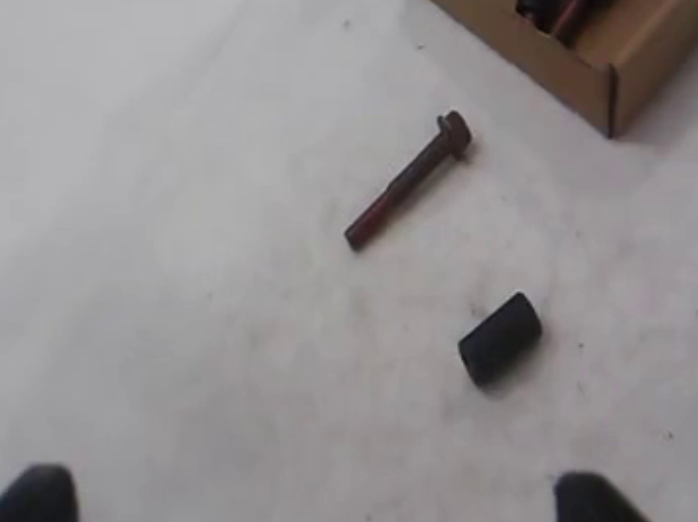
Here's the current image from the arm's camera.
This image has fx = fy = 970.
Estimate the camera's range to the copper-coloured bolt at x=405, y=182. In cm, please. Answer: Its depth is about 42.6 cm.
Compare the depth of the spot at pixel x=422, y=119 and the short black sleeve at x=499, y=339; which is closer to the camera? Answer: I'd say the short black sleeve at x=499, y=339.
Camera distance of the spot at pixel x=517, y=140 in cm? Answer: Approximately 42.2 cm.
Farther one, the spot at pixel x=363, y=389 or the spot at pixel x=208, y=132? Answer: the spot at pixel x=208, y=132
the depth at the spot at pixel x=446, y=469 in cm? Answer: Around 37.5 cm.
